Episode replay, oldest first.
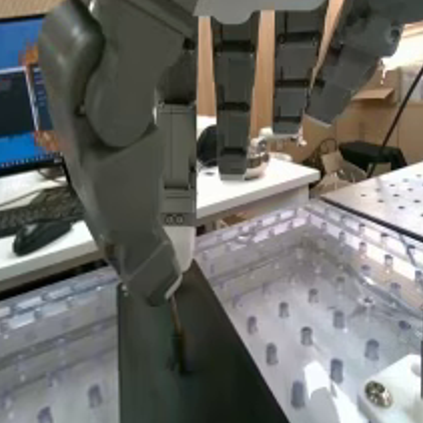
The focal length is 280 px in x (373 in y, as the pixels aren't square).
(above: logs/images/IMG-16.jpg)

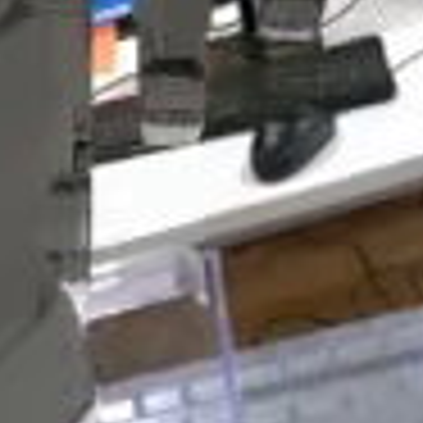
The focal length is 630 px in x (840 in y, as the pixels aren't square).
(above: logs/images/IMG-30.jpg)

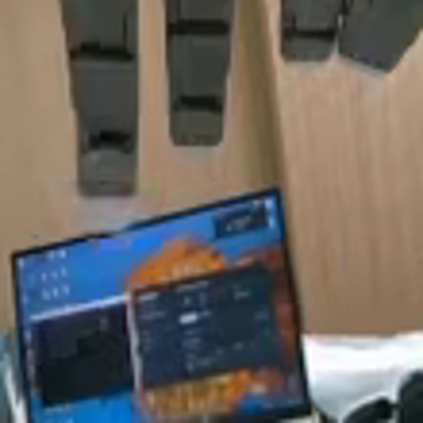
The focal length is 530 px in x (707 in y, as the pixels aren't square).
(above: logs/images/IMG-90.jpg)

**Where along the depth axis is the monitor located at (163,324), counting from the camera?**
About 99.8 cm

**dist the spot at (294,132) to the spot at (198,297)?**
About 177.9 cm

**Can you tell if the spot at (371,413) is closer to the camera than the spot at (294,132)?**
Yes

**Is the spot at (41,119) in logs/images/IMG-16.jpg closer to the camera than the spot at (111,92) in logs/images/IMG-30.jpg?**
Yes

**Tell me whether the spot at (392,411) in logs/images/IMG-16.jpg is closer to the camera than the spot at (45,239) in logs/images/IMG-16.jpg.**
Yes

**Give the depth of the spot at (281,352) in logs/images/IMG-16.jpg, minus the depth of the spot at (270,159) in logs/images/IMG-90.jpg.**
-270.5 cm

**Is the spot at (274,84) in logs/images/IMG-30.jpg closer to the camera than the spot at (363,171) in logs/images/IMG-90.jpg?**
Yes

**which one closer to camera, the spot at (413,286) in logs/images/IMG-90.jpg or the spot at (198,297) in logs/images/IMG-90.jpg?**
The spot at (198,297) in logs/images/IMG-90.jpg

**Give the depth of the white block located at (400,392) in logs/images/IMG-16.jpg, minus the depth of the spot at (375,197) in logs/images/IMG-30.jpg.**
-49.5 cm

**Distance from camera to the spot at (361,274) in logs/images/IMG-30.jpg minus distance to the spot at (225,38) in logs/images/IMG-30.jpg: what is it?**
About 81.5 cm

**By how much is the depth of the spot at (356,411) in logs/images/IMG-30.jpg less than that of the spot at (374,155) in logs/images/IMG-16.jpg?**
176.3 cm

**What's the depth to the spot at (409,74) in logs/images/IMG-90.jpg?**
About 273.1 cm

